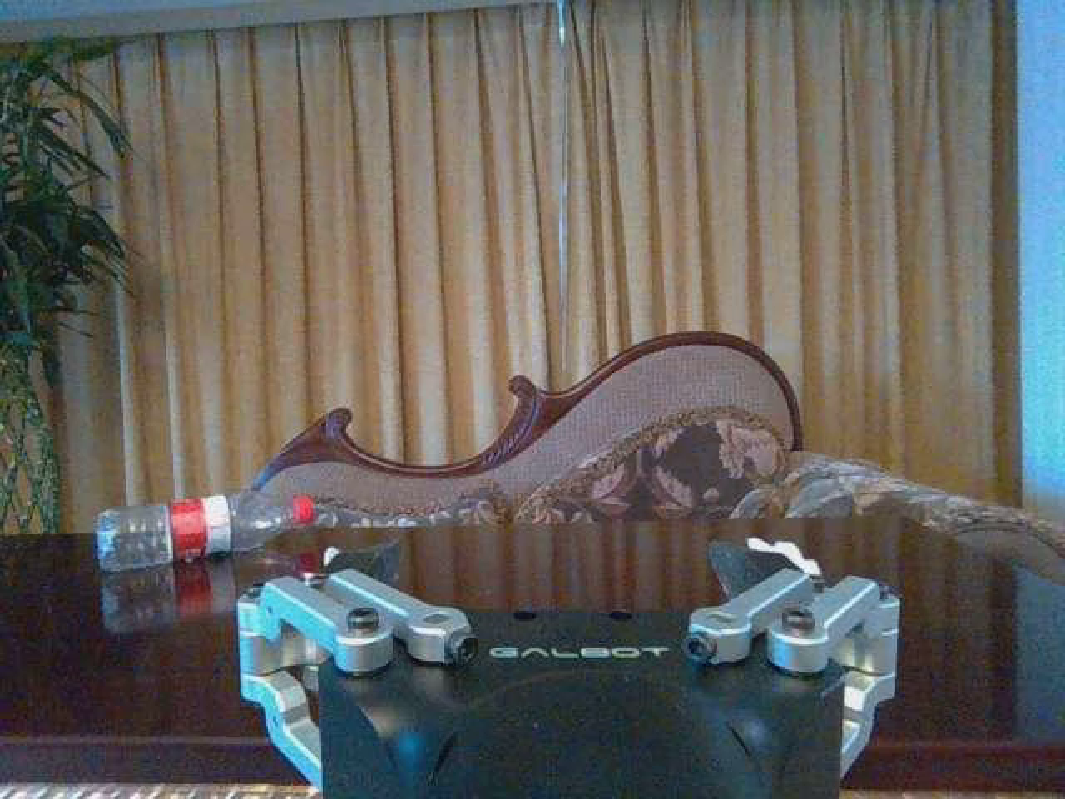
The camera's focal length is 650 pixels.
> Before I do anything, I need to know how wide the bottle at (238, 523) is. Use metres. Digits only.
0.056
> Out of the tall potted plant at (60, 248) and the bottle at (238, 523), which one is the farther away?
tall potted plant
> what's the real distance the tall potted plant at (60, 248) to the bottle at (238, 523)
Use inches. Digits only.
72.8
